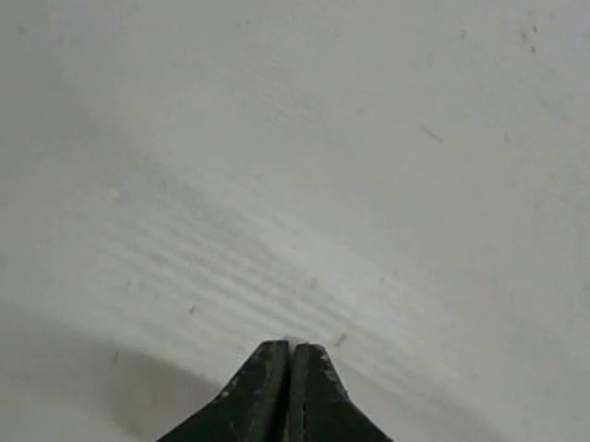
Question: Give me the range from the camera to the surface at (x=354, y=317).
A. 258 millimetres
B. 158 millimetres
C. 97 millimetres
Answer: A

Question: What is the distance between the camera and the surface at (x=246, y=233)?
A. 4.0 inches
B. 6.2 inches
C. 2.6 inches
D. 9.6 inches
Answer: D

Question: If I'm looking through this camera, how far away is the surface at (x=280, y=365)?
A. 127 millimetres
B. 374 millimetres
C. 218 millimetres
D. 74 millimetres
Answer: A

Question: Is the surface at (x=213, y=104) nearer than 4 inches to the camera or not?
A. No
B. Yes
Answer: A

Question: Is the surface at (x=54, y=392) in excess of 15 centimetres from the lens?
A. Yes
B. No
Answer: A

